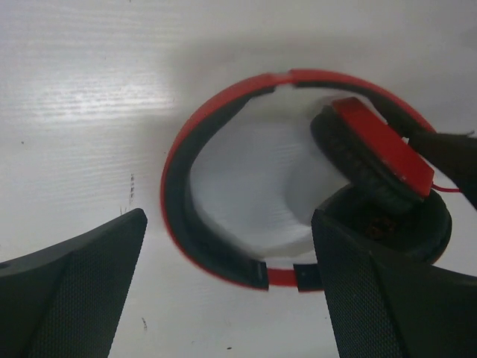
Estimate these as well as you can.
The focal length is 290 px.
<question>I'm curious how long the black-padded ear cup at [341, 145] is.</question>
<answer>8.1 centimetres</answer>
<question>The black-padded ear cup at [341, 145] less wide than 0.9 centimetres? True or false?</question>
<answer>False</answer>
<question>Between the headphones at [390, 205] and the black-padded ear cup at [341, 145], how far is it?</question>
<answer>4.7 centimetres</answer>
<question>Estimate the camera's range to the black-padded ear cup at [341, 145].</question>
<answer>17.5 centimetres</answer>
